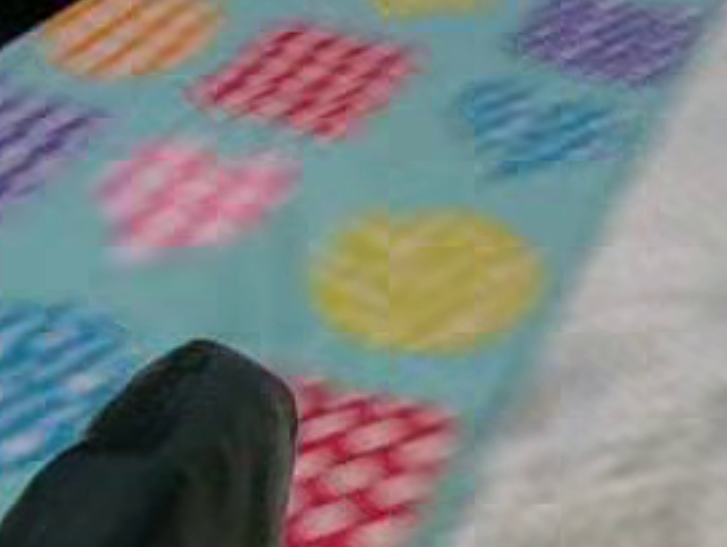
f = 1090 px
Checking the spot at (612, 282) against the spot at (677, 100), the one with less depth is the spot at (612, 282).
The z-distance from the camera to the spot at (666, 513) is 0.527 meters.
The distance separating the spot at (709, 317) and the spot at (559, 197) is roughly 0.145 meters.
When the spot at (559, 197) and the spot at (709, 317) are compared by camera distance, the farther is the spot at (559, 197).
